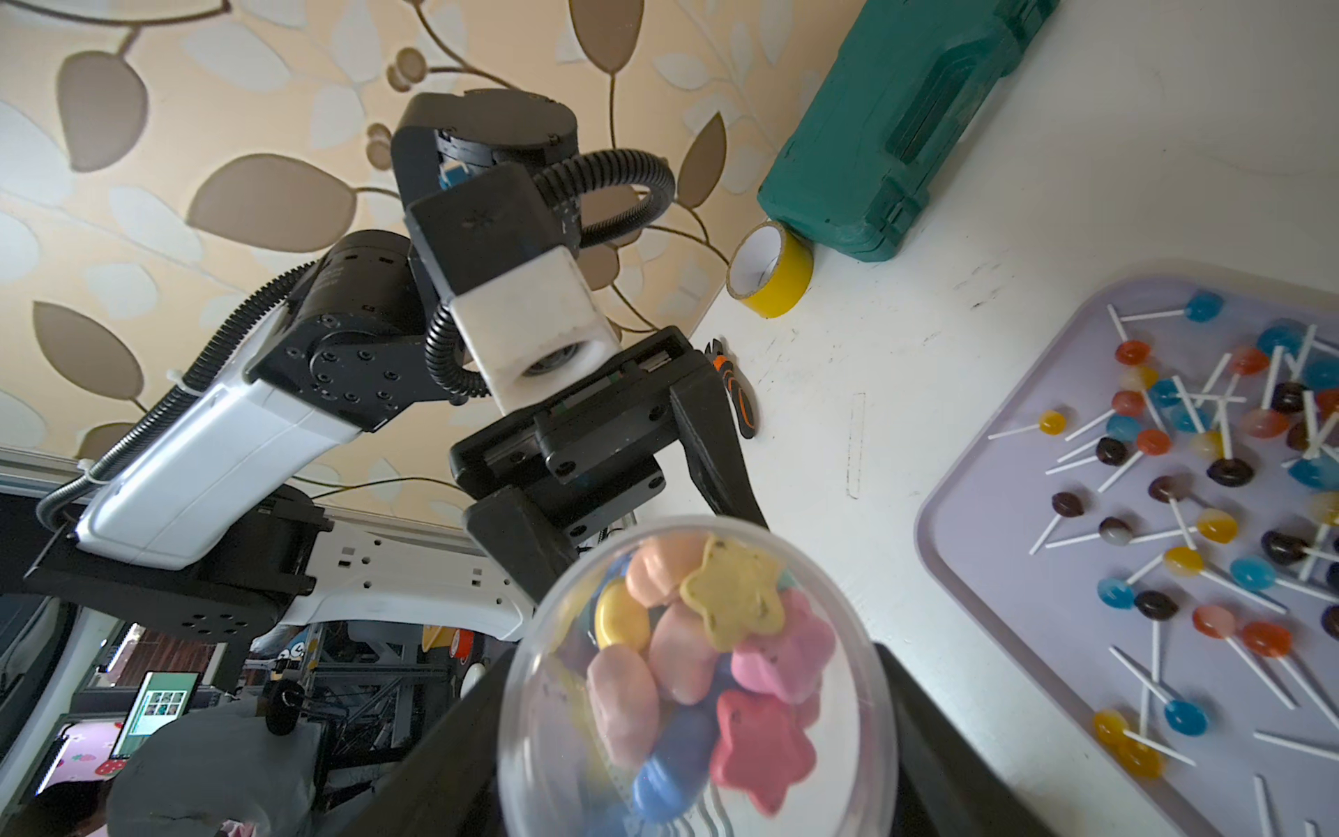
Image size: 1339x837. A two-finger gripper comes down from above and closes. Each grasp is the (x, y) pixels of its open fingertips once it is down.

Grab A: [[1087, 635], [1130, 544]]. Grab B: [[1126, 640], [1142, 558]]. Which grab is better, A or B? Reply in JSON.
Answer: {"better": "B", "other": "blocked"}

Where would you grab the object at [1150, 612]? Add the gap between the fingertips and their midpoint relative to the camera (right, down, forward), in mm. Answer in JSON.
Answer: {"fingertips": [[1129, 637], [1146, 563]], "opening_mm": 37, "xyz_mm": [242, 94, 248]}

